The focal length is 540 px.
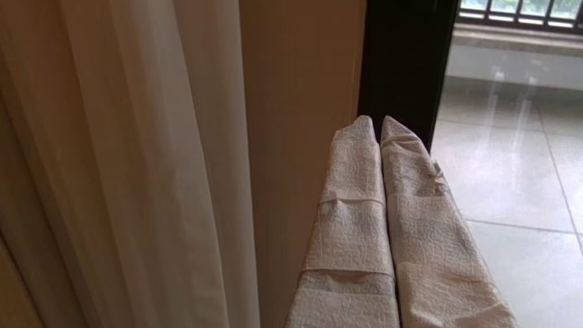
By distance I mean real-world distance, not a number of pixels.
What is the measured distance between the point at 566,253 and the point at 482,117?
0.618 meters

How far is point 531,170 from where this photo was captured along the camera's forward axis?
1.764 metres

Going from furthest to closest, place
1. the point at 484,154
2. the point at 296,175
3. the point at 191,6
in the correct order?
1. the point at 484,154
2. the point at 296,175
3. the point at 191,6

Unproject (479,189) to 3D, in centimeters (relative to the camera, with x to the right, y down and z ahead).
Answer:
(61.2, 8.7, 169.7)

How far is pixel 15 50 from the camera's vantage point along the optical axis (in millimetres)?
476

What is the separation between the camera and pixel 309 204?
683mm

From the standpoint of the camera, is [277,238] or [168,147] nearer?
[168,147]

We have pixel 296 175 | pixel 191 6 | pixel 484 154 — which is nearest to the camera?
pixel 191 6

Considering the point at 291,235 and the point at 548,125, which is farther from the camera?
the point at 548,125

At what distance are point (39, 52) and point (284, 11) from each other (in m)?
0.223

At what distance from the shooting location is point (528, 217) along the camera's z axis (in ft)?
5.313

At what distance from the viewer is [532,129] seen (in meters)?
1.900

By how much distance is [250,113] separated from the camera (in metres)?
0.615

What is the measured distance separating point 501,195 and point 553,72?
2.076 ft

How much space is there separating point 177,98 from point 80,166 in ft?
0.416

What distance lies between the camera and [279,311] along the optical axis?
2.717ft

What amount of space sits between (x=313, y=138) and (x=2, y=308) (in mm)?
417

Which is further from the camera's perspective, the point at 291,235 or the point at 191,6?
the point at 291,235

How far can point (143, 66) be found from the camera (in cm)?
45.7

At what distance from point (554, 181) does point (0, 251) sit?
1647 millimetres

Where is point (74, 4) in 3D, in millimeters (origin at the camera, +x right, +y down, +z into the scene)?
(-167, -124, 431)

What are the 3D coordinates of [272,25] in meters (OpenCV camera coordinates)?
(-0.018, -0.140, 0.547)

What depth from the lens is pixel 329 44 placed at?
546mm
